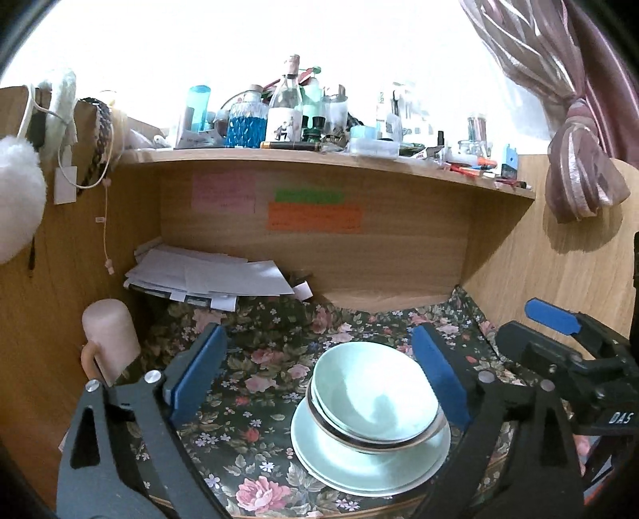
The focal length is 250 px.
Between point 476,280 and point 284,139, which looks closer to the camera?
point 284,139

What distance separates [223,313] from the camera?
1.310 feet

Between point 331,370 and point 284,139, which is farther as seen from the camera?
point 284,139

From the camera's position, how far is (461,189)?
1.785 feet

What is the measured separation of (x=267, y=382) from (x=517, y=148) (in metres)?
0.729

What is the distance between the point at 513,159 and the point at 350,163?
398 mm

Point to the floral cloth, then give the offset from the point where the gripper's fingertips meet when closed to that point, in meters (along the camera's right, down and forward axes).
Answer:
(255,359), offset (-0.112, 0.144, 0.260)

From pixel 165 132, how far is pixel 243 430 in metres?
0.593

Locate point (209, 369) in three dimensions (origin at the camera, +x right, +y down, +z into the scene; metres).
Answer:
(-0.044, 0.045, 0.084)

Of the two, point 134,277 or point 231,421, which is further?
point 134,277

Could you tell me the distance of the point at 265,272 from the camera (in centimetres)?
45.9

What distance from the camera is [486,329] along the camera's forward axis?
45.2 centimetres

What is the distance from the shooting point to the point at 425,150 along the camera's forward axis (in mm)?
306

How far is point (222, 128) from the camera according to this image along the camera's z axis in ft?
1.255

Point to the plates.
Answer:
(359, 466)

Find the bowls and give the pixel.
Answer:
(375, 403)

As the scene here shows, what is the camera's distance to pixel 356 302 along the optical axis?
1.956 ft

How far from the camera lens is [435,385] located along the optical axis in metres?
0.080

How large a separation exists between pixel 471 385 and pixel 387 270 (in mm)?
535

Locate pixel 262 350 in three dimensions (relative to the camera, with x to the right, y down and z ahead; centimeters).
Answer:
(-10.4, 17.1, 41.8)
